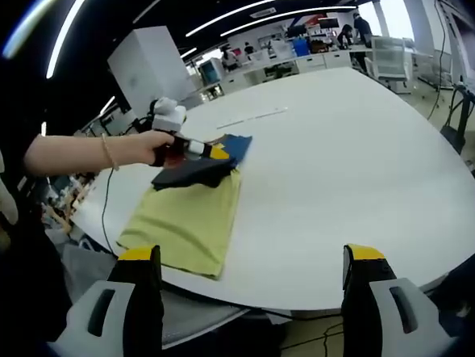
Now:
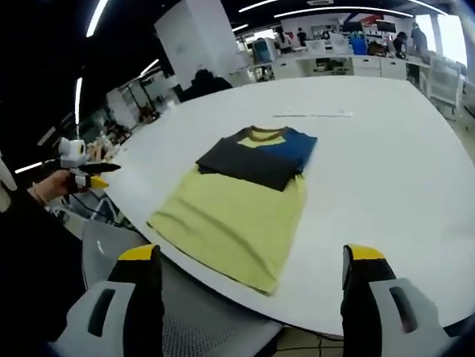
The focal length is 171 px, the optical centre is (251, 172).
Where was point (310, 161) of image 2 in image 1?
[246, 157]
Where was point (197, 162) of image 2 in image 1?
[152, 182]
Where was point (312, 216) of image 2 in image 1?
[248, 201]
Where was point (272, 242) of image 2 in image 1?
[214, 231]
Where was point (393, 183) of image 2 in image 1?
[327, 154]
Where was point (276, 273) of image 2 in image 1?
[220, 257]
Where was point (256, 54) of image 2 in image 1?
[205, 76]
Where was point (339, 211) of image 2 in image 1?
[273, 190]
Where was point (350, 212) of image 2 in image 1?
[283, 189]
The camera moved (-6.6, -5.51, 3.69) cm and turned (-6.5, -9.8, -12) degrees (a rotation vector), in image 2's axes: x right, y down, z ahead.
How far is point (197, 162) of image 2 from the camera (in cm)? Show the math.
In image 1: (152, 182)
Lens distortion: too large to triangulate
Depth by eye ≈ 49.8 cm
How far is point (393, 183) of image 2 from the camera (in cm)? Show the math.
In image 1: (327, 154)
Lens distortion: too large to triangulate
Depth by eye ≈ 25.2 cm
